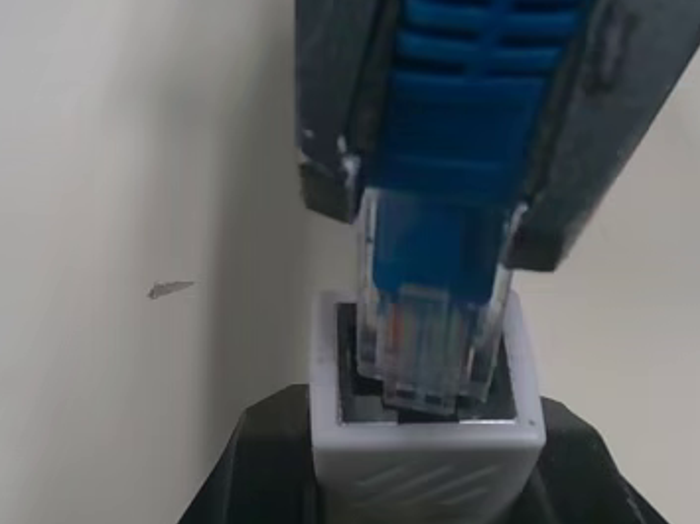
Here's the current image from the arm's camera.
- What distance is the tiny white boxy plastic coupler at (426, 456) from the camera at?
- 6.7 cm.
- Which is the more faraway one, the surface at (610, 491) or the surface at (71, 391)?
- The surface at (71, 391).
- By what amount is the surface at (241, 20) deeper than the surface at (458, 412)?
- 10.0 cm.
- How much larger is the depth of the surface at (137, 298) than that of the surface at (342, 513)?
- 4.4 cm.
